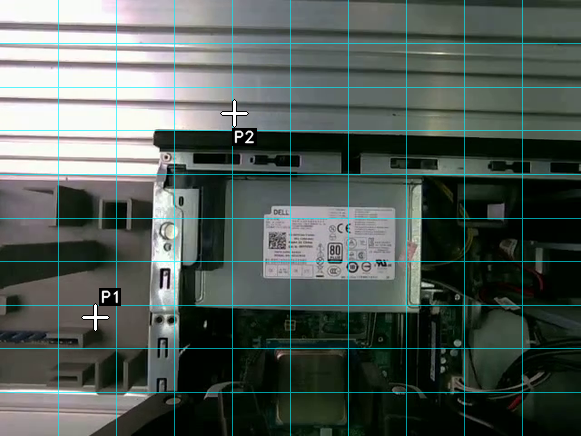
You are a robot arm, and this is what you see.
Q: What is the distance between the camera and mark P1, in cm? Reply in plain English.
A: Roughly 36.3 centimeters from the viewpoint.
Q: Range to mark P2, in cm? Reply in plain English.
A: Depth: 37.4 centimeters.
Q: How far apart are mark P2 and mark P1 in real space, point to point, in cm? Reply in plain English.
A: Looks like 25.3 centimeters.
